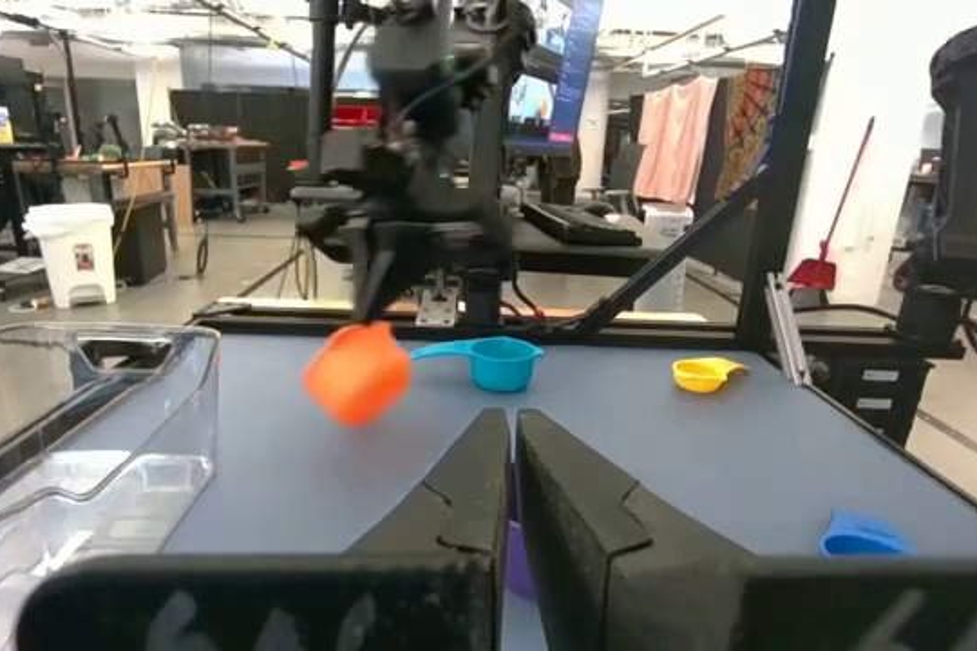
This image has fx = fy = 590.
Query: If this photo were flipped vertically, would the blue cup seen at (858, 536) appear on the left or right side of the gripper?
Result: right
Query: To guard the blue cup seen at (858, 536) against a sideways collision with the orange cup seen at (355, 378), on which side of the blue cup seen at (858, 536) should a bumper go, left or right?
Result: left
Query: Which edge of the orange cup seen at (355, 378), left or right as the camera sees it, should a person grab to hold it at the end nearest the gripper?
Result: right
